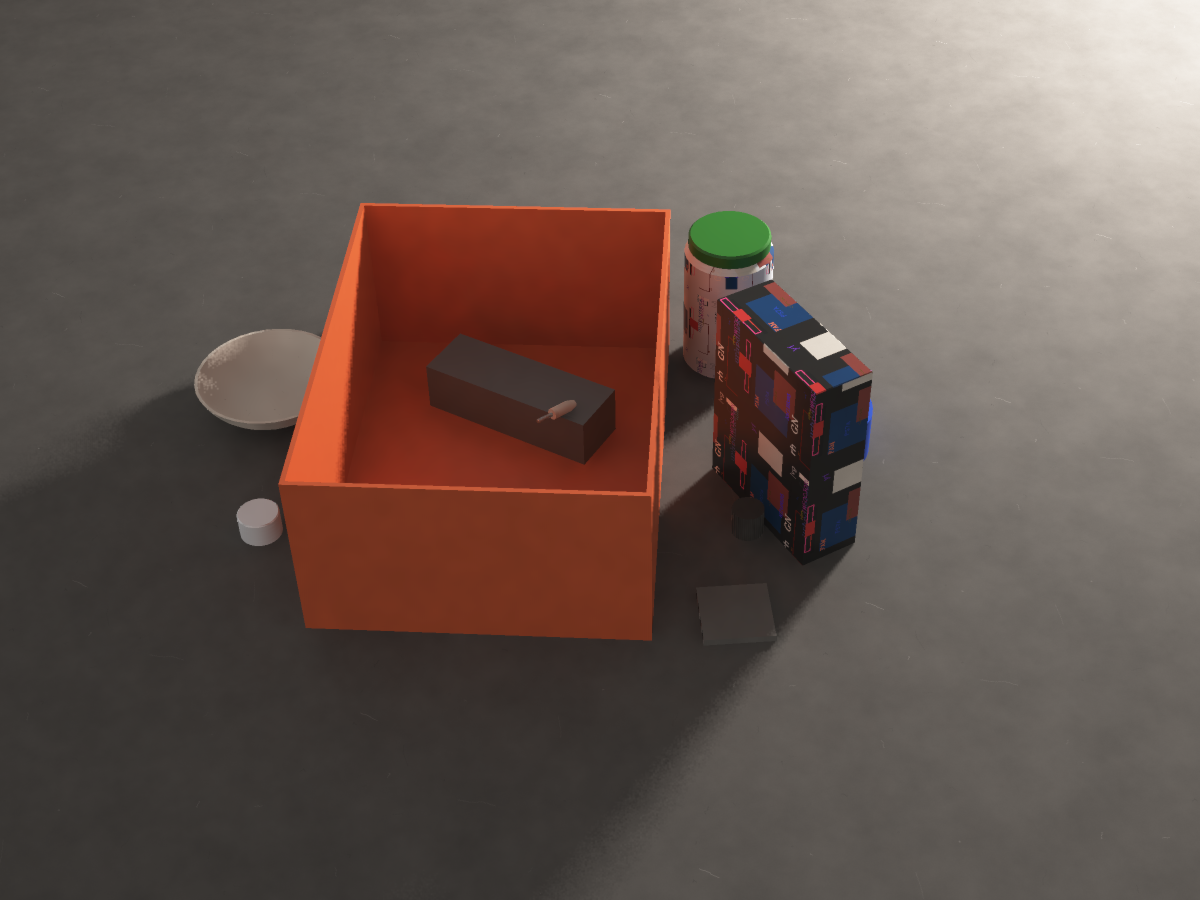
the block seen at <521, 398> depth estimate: 1.69 m
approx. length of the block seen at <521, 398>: 0.19 m
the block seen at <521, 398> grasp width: 0.08 m
